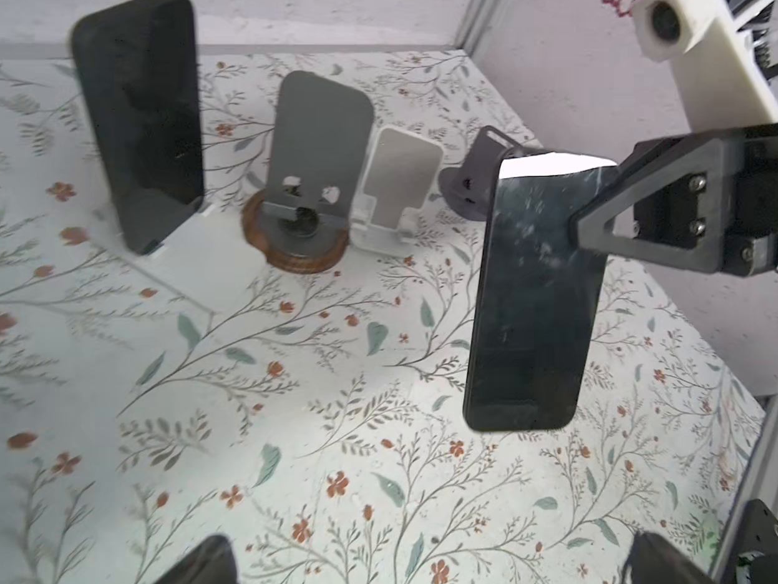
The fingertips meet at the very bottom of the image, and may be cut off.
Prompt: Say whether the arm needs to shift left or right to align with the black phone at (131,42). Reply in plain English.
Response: The answer is left.

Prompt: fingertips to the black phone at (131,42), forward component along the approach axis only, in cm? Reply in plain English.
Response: 17.9 cm ahead.

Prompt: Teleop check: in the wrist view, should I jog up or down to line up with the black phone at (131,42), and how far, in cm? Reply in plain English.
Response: 10.9 cm up in the wrist view.

